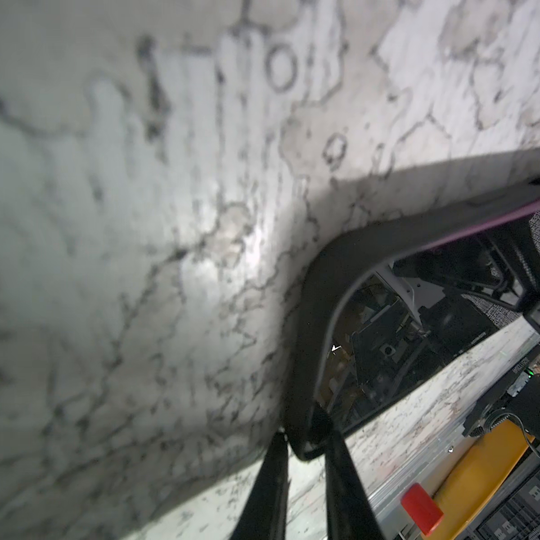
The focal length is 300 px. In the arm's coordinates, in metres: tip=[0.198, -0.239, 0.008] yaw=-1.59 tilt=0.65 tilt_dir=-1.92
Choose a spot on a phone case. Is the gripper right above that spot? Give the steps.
Phone case: at (308, 327)
Spot straight below the gripper: (288, 434)
Error right in the picture: about 0.004 m
Error up in the picture: about 0.048 m
Picture right, in the arm's axes = (cos(yaw), sin(yaw)) = (cos(-1.59), sin(-1.59)) = (-0.019, -1.000)
Picture up, in the arm's axes = (-sin(yaw), cos(yaw)) = (1.000, -0.019)
Move = error right * picture right + error up * picture up = 0.004 * (-0.019, -1.000) + 0.048 * (1.000, -0.019) = (0.048, -0.005) m
New position = tip + move = (0.198, -0.239) + (0.048, -0.005) = (0.246, -0.244) m
Distance to move = sqrt(0.048^2 + (-0.005)^2) = 0.048 m
Lined up (within 0.02 m)? 0.048 >= 0.02, so no
